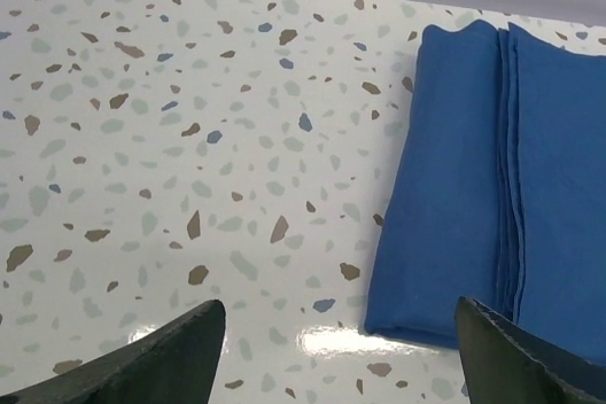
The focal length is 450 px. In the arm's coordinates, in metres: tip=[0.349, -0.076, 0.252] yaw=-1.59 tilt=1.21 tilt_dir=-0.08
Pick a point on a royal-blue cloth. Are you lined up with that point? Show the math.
Royal-blue cloth: pixel (439, 246)
Where the gripper would land if it went straight down: (303, 364)
Error right in the image ~ 0.102 m
Error up in the image ~ 0.091 m
Image right, in the arm's axes = (cos(yaw), sin(yaw)) = (cos(-1.59), sin(-1.59)) = (-0.019, -1.000)
Image up, in the arm's axes = (-sin(yaw), cos(yaw)) = (1.000, -0.019)
Move = error right * image right + error up * image up = 0.102 * (-0.019, -1.000) + 0.091 * (1.000, -0.019) = (0.089, -0.104) m
New position = tip + move = (0.349, -0.076) + (0.089, -0.104) = (0.438, -0.180) m
Distance to move = sqrt(0.089**2 + (-0.104)**2) = 0.137 m
Lined up (within 0.02 m)? 0.137 >= 0.02, so no
